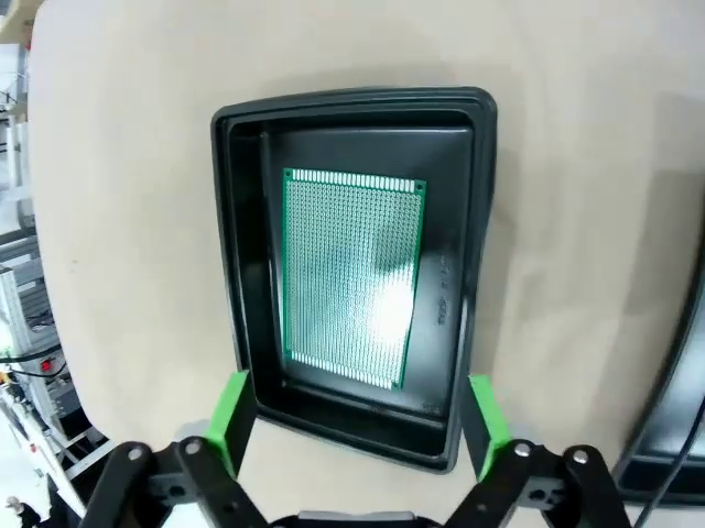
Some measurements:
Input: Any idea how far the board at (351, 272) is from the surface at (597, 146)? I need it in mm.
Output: Close to 140 mm.
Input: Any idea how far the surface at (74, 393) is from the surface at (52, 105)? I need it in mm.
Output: Close to 1433 mm.
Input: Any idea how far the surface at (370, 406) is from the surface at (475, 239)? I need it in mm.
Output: Close to 133 mm.
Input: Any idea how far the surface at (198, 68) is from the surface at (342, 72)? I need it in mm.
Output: Close to 104 mm.
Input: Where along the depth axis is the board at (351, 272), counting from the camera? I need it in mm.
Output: 214 mm.
